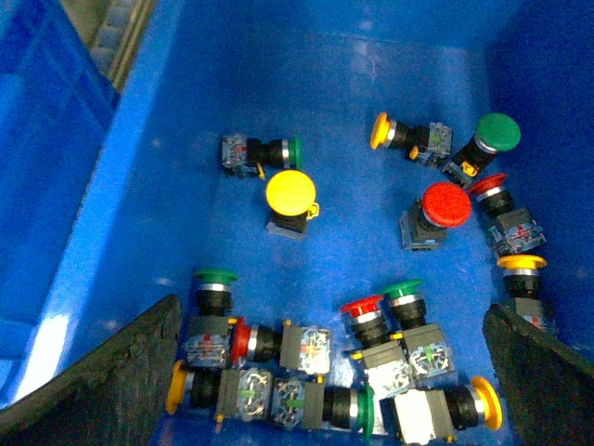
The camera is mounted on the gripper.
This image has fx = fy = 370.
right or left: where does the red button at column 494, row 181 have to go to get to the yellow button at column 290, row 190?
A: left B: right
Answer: A
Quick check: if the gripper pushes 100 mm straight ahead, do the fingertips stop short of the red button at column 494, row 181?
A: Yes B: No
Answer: A
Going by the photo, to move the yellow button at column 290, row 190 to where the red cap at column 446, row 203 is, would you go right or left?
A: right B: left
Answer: A
